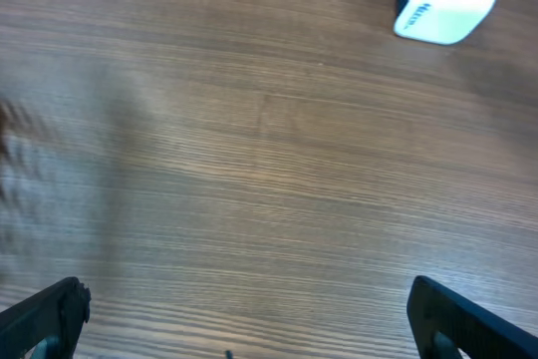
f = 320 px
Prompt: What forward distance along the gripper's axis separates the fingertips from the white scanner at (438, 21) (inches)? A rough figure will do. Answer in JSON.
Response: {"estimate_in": 13}

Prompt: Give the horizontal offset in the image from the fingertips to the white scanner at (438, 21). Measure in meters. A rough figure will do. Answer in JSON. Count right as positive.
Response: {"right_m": 0.21}

